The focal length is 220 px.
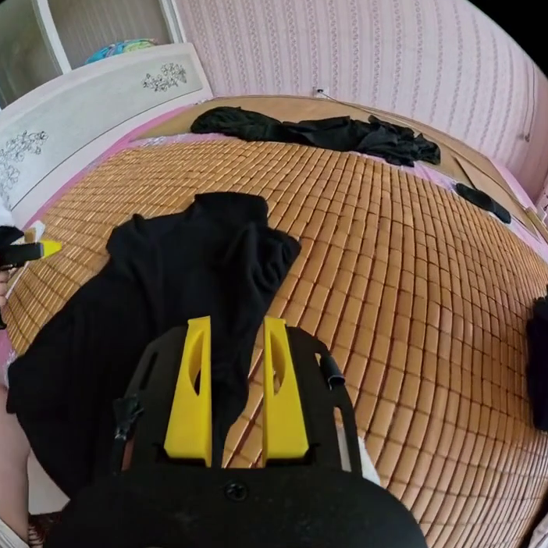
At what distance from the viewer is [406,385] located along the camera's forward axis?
228 millimetres

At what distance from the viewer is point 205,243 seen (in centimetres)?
36.7

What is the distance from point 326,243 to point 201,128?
853mm

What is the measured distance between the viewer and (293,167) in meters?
0.567

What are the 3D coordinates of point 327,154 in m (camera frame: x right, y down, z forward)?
(0.168, -0.364, 0.619)

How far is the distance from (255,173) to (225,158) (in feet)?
0.491

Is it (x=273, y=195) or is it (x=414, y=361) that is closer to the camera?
(x=414, y=361)

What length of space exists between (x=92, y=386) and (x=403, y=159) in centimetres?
96.0

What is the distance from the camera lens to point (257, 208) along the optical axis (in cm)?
41.8

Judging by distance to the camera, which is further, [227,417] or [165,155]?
[165,155]

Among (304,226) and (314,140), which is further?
(314,140)

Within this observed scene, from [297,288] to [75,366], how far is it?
14.50 inches

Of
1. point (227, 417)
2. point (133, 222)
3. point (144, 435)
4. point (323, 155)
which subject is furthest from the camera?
point (323, 155)

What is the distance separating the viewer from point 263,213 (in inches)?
16.30

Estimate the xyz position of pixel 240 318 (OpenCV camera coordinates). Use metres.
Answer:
(-0.042, 0.056, 0.273)

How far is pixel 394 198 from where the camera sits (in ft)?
1.566

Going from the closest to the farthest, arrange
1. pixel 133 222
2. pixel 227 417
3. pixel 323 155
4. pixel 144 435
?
pixel 144 435 → pixel 227 417 → pixel 133 222 → pixel 323 155

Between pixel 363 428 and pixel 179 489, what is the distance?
0.796ft

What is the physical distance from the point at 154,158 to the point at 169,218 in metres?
0.503

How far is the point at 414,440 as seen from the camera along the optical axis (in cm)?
18.3

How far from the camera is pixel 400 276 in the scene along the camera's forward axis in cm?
33.8

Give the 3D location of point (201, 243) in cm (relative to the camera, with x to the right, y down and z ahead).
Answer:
(-12.5, -5.7, 36.8)

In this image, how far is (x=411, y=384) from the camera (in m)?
0.228
